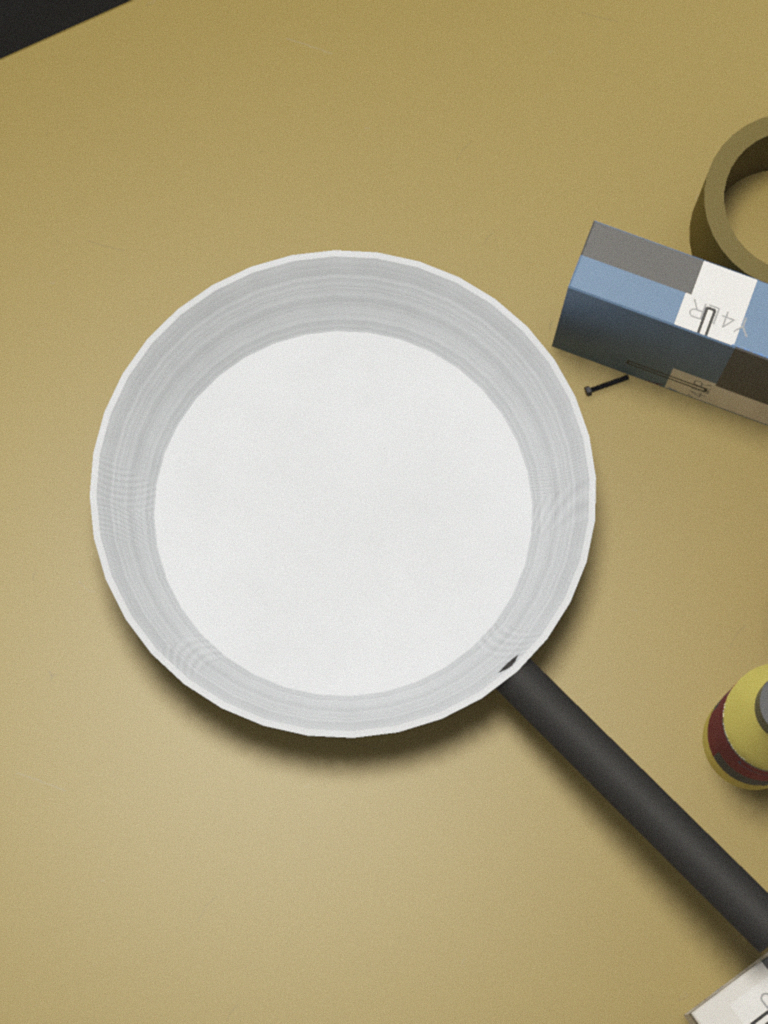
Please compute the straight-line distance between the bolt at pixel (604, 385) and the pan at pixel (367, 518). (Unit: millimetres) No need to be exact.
Approx. 138 mm.

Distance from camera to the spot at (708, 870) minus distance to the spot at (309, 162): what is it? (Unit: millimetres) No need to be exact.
Approx. -159 mm.

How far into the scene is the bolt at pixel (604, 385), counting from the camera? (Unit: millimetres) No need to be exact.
Approx. 1089 mm.

